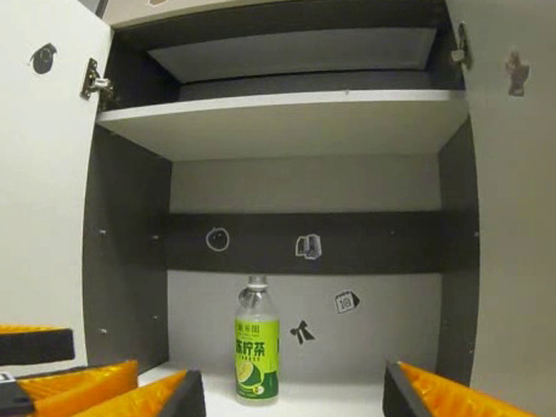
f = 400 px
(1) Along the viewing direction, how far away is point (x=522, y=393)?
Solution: 8.5 in.
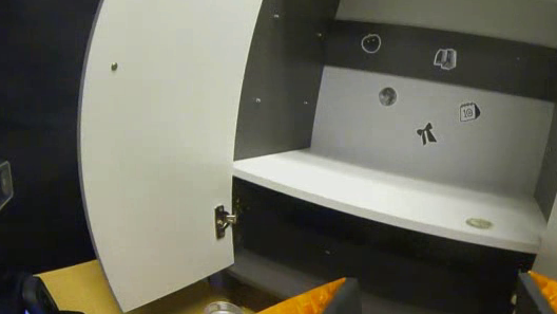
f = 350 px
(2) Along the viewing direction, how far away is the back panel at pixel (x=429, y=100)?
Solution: 22.2 in.
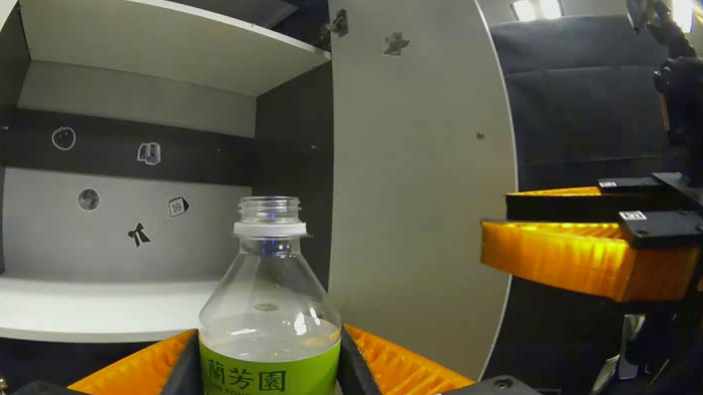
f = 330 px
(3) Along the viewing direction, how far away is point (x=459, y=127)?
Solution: 13.4 in.
